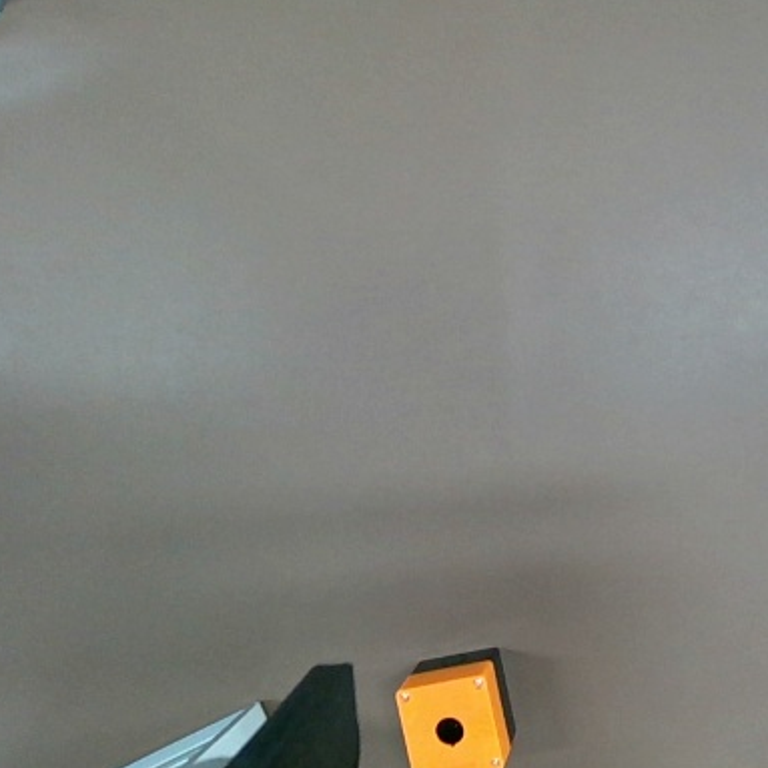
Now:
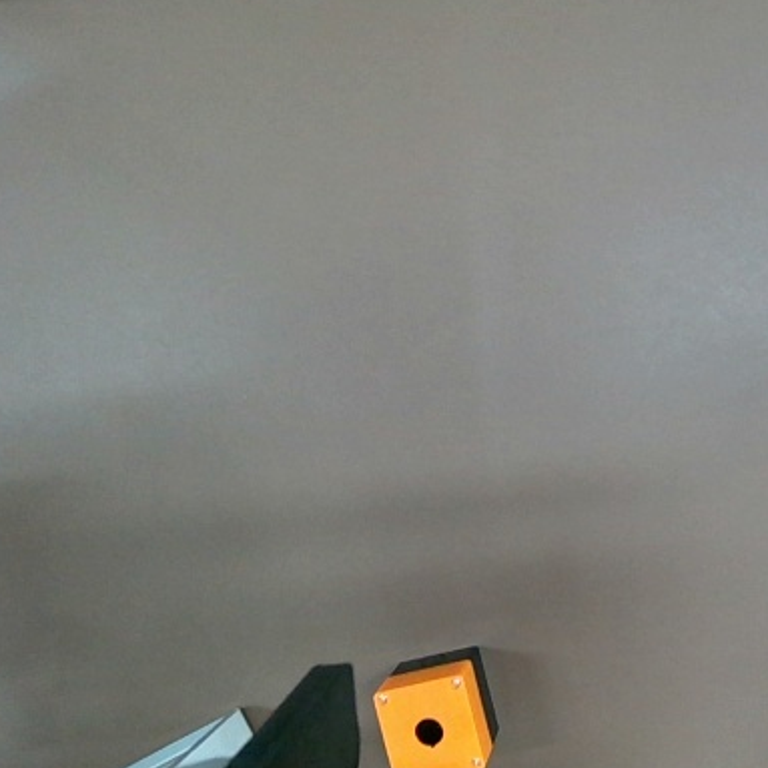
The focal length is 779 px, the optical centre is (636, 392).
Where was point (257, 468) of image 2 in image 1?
[285, 463]
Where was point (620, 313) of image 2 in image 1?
[650, 322]
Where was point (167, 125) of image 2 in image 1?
[209, 122]
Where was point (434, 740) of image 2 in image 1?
[454, 739]
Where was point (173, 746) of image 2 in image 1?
[191, 738]
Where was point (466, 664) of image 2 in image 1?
[487, 665]
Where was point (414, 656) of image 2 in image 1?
[434, 655]
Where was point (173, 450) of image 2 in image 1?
[202, 443]
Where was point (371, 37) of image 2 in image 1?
[414, 42]
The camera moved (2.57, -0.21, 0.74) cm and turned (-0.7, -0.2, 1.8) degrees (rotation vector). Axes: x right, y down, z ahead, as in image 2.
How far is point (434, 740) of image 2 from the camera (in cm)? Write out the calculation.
Match in image 1: (454, 739)
Lens distortion: small
With the camera's turn undone = (454, 739) rotated by (0.7, 0.2, -1.8) degrees = (469, 733)
Parallax in x = 469 - 434 = 35 px
Pixels from centre = 469 - 636 = -167 px
Depth = (focal length · move right - pixels from centre · move ahead) / parallax = (779 · 2.57 - (-167) · 0.74) / 35 = (2002.03 - (-123.58)) / 35 = 2125.61 / 35 = 60.7 cm
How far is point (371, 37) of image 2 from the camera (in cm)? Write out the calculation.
Match in image 1: (414, 42)
Lens distortion: small
With the camera's turn undone = (414, 42) rotated by (0.7, 0.2, -1.8) degrees = (405, 38)
Parallax in x = 405 - 371 = 34 px
Pixels from centre = 405 - 636 = -231 px
Depth = (focal length · move right - pixels from centre · move ahead) / parallax = (779 · 2.57 - (-231) · 0.74) / 34 = (2002.03 - (-170.94)) / 34 = 2172.97 / 34 = 63.9 cm
